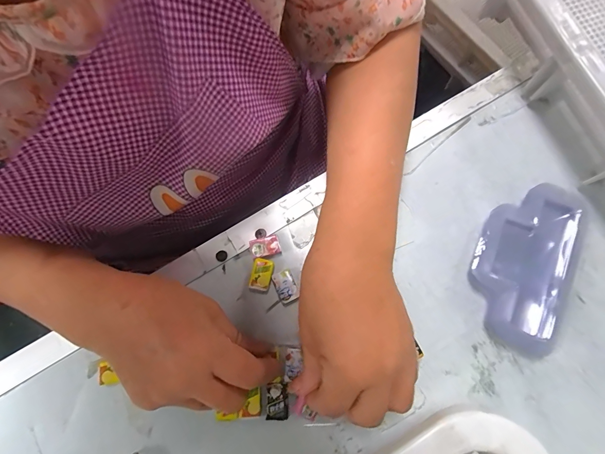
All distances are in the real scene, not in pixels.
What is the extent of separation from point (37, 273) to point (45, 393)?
0.363 feet

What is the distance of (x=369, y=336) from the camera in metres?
0.183

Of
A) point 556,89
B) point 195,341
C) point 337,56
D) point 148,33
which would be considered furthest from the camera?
point 556,89

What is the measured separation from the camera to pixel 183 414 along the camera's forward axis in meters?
0.254

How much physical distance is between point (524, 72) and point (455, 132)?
10.1cm

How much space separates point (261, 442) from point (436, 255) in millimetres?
208

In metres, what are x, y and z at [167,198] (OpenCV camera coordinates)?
(-0.101, -0.021, 0.243)

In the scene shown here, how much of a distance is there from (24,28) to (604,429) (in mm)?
444

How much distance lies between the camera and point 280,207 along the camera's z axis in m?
0.293

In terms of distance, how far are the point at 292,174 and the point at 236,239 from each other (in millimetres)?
99

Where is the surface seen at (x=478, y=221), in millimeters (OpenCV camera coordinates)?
(158, -5, 289)

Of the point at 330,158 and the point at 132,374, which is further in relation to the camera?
the point at 330,158

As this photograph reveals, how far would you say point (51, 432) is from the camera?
25.2cm

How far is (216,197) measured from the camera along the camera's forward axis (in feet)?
1.064

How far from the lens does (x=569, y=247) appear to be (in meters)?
0.276

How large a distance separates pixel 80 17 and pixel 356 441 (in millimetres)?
313

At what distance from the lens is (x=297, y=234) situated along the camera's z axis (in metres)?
0.288

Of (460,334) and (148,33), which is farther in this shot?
(460,334)

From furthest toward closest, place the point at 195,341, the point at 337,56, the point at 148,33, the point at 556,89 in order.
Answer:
the point at 556,89 > the point at 337,56 > the point at 195,341 > the point at 148,33

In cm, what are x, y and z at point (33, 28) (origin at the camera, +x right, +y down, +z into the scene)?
(-11.9, -8.8, 14.3)

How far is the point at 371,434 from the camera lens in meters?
0.250

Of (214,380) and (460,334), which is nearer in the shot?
(214,380)

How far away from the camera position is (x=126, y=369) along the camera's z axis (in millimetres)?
206
